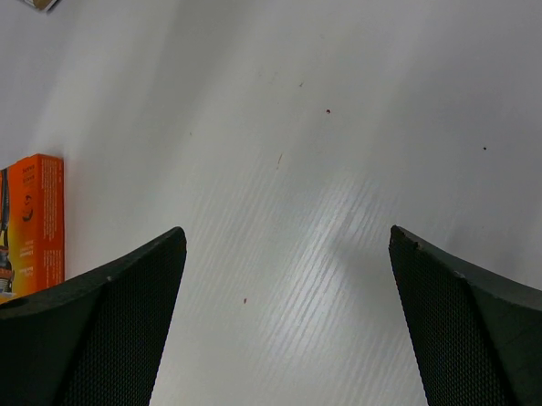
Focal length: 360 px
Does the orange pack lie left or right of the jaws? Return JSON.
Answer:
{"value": "left"}
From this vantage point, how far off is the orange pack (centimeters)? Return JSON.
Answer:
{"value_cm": 33.0}
